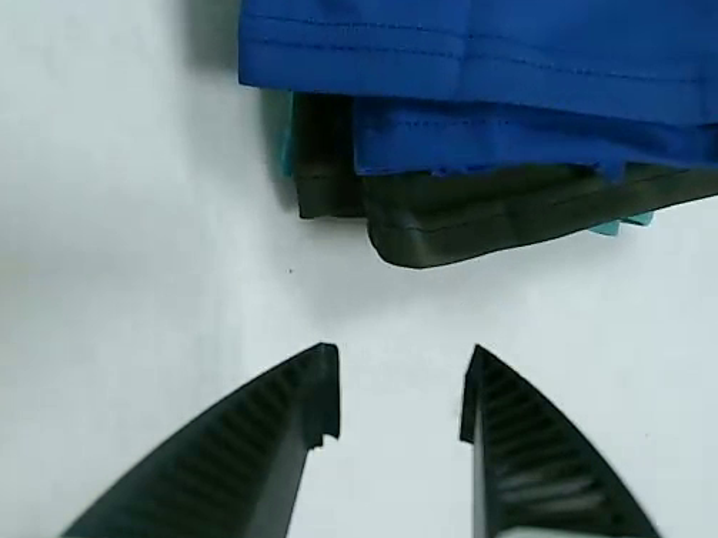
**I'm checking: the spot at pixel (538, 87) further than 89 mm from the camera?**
Yes

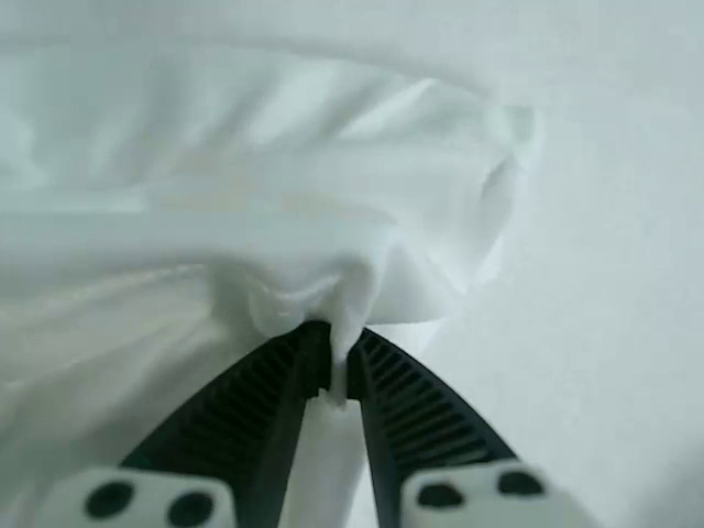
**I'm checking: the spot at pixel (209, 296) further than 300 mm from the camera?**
No

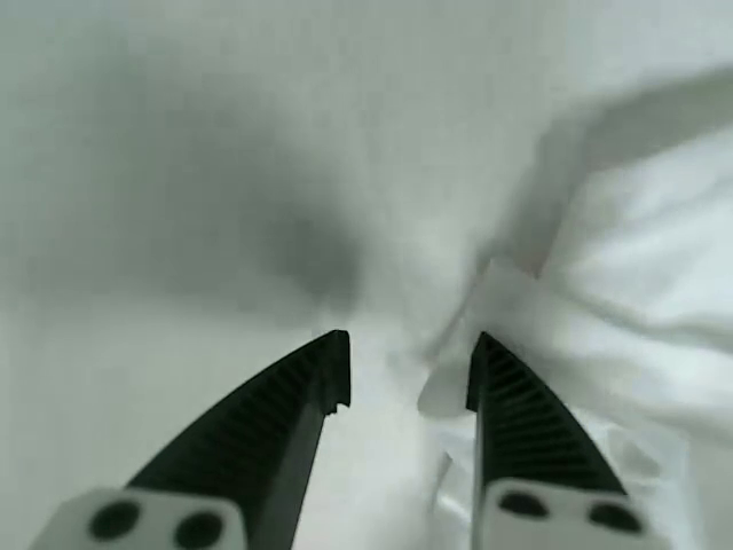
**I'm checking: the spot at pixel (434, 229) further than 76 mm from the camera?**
Yes

